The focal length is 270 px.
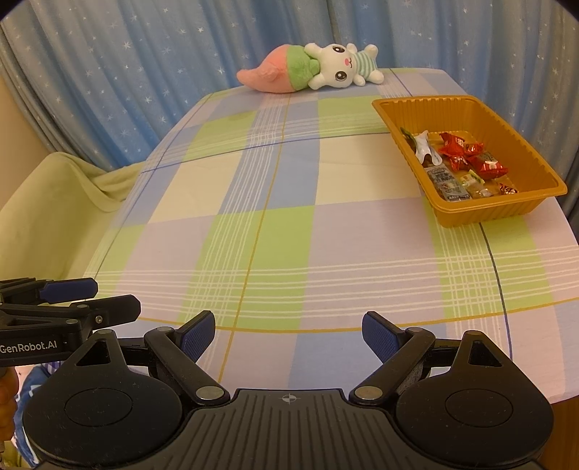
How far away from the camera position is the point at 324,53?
0.525 meters

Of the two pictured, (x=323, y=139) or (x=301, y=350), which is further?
(x=323, y=139)

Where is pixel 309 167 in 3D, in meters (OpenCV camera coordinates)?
(0.034, -0.131, 0.416)

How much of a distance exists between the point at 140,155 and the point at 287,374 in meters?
1.293

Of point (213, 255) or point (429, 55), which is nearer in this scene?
point (213, 255)

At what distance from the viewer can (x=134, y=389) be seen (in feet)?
0.171

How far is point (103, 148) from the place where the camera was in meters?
1.077

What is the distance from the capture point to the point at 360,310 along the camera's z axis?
0.261m

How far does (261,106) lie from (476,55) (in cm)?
78.8

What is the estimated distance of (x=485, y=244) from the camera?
261mm

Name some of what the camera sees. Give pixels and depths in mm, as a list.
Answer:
- orange tray (394,109): 387 mm
- table (289,217): 360 mm
- snacks (463,163): 322 mm

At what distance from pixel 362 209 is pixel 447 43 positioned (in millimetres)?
816

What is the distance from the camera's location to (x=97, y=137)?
1.024 meters

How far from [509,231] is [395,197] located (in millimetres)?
164

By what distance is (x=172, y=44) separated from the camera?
0.681m

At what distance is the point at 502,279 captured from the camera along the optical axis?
0.231m

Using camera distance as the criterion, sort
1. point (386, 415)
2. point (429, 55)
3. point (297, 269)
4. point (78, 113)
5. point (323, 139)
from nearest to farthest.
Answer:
1. point (386, 415)
2. point (297, 269)
3. point (323, 139)
4. point (429, 55)
5. point (78, 113)

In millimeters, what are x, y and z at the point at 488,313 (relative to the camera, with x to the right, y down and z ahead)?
(204, 65, 217)
